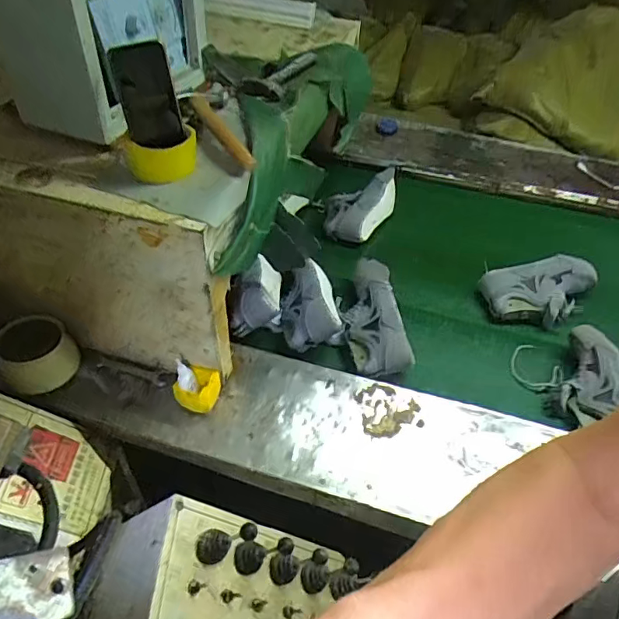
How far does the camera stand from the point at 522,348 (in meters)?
1.044

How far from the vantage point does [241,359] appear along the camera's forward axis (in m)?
0.942

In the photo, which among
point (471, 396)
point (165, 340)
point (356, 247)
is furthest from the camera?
point (356, 247)

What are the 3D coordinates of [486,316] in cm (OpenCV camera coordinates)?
(38.4, 1.4, 110.7)

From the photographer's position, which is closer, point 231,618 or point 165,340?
point 231,618

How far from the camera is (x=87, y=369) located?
910mm

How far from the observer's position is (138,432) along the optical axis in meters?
0.840

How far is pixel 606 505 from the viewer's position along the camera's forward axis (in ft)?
1.093

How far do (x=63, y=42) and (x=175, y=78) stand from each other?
0.255 m

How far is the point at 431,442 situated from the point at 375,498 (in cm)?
13.9

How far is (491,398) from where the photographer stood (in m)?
0.958

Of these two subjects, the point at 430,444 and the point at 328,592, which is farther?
the point at 430,444

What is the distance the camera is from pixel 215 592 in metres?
0.622

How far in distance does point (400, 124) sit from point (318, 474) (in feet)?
3.689

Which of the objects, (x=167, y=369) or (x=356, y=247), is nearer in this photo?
(x=167, y=369)

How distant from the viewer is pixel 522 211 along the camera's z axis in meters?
1.328

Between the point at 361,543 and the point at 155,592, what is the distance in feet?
1.537

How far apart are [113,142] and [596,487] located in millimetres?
720

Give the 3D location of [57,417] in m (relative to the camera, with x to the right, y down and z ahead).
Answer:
(-0.418, 0.178, 0.844)

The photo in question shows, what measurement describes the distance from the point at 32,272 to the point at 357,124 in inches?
36.94

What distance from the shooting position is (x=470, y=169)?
1399 mm

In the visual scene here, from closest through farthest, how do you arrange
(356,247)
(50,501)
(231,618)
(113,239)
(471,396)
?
(50,501)
(231,618)
(113,239)
(471,396)
(356,247)

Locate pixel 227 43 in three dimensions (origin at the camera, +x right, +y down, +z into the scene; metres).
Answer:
(-0.182, -0.588, 1.130)
